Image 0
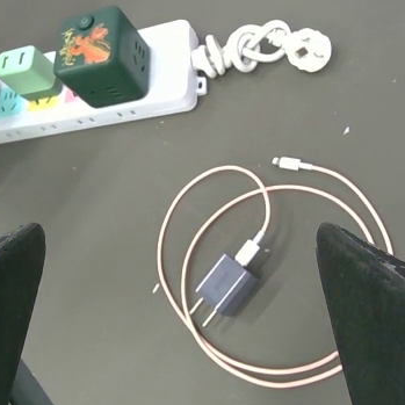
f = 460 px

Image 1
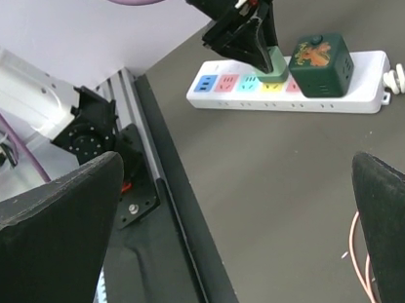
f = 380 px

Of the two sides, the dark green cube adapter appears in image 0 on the left.
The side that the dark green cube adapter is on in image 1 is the right.
